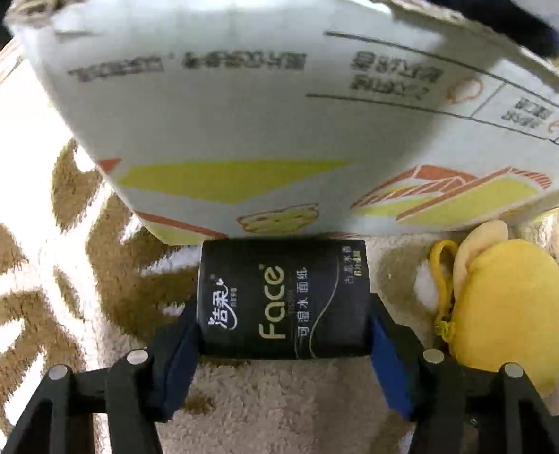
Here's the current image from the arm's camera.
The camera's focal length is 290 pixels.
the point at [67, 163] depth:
12.8cm
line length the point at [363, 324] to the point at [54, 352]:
14.2cm
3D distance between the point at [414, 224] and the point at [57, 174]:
18.3cm
